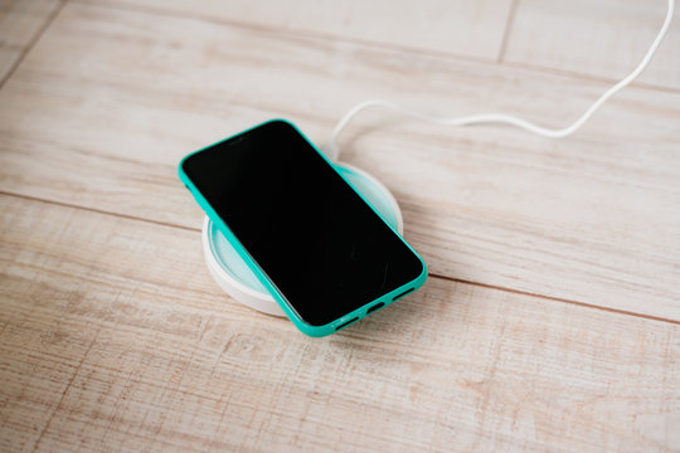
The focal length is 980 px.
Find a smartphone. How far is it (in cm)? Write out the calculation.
Location: (302, 228)
Edges: (212, 145), (388, 303)
Size in pixels = sqrt((388 - 212)^2 + (303 - 145)^2) = 237 px
Real size ≈ 13.9 cm
Depth = focal length * real size / size in pixels = 980 * 13.9 / 237 = 57.5 cm
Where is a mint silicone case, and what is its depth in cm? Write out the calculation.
Location: (263, 276)
Edges: (180, 162), (382, 306)
Size in pixels = sqrt((382 - 180)^2 + (306 - 162)^2) = 248 px
Real size ≈ 13.6 cm
Depth = focal length * real size / size in pixels = 980 * 13.6 / 248 = 53.7 cm
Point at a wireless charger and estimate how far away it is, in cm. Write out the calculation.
Location: (248, 279)
Edges: (215, 279), (387, 189)
Size in pixels = sqrt((387 - 215)^2 + (279 - 189)^2) = 194 px
Real size ≈ 11.6 cm
Depth = focal length * real size / size in pixels = 980 * 11.6 / 194 = 58.6 cm
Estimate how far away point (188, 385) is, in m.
0.561
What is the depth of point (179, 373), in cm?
56.5
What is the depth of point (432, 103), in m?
0.693
